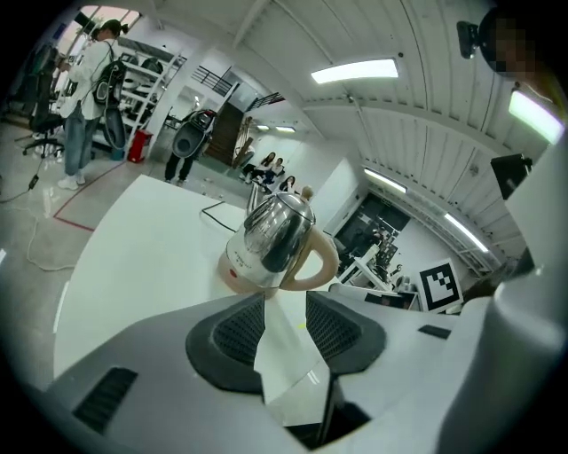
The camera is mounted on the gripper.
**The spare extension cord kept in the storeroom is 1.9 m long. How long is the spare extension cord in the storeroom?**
The spare extension cord is 1.9 m long.

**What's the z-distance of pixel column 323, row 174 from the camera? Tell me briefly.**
It's roughly 3.40 metres from the lens.

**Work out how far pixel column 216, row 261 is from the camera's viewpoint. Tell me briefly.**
Roughly 0.28 metres from the viewpoint.

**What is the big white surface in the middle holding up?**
A kettle.

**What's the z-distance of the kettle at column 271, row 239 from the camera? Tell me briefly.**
Estimated at 0.23 metres.

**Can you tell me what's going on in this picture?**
A gripper with two black fingers is pointed at a silver kettle on a white table, in a large white-ceilinged room with several people in the background.

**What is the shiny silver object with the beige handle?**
It is a metal kettle.

